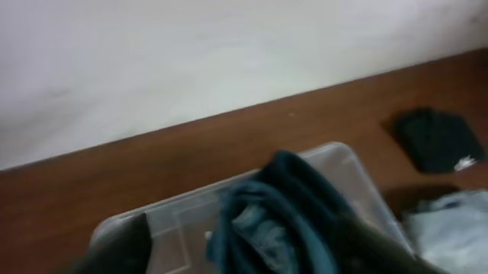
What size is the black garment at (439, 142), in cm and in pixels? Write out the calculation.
Actual size ~ 15.0 cm
Edges: (418, 109), (456, 168)
Size in pixels = sqrt((456 - 418)**2 + (168 - 109)**2) = 70 px
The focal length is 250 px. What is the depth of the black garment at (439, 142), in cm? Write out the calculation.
Depth = focal length * actual size / size in pixels = 250 * 15.0 / 70 = 53.6 cm
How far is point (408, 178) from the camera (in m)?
0.53
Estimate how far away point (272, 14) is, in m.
0.37
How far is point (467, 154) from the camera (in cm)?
53.2
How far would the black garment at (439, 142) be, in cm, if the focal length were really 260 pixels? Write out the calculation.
Depth = focal length * actual size / size in pixels = 260 * 15.0 / 70 = 55.7 cm
